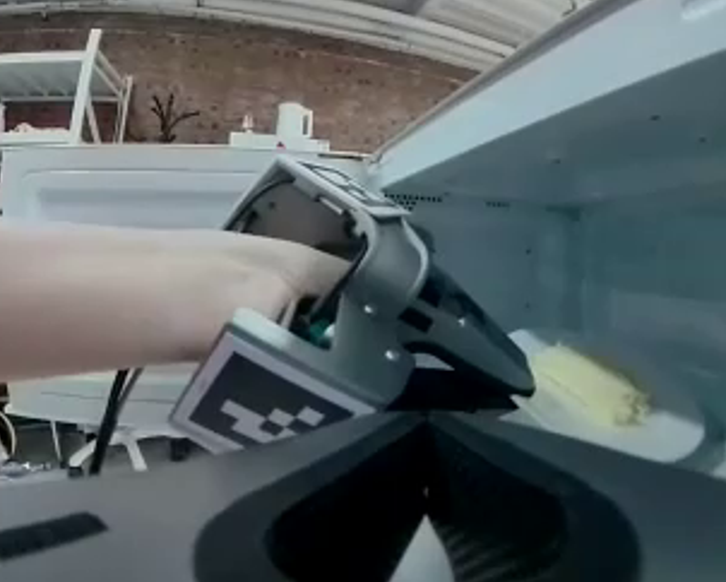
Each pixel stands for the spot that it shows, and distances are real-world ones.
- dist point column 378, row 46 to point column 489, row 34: 3.5 ft.
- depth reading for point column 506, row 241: 1.2 ft.
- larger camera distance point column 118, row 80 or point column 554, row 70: Point column 118, row 80.
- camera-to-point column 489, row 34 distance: 8.3 ft.
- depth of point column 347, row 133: 7.9 ft.
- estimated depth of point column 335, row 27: 6.9 ft.
